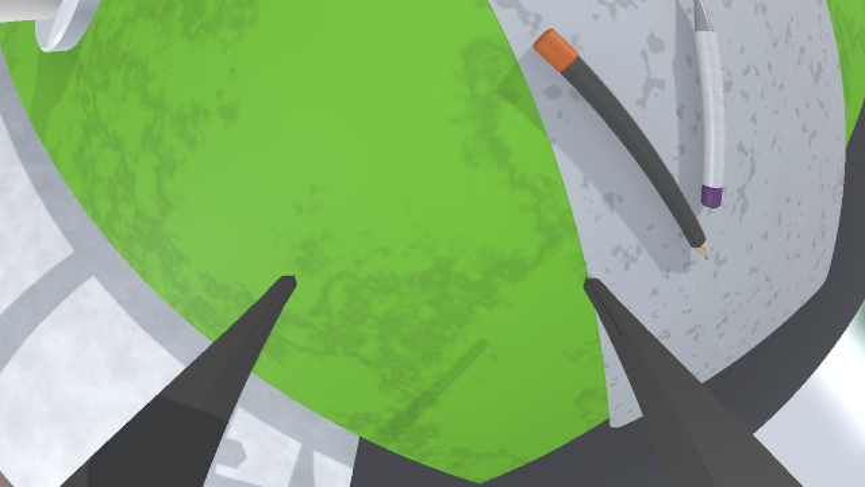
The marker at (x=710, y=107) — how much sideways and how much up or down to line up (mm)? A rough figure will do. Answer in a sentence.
Correction is 119 mm to the right and 74 mm up.

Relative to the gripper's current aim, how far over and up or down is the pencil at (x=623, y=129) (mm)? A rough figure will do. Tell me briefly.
Just 69 mm to the right and 56 mm up.

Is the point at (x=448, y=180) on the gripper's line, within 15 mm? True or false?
False

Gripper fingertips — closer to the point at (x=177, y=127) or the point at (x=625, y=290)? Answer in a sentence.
My pick is the point at (x=625, y=290).

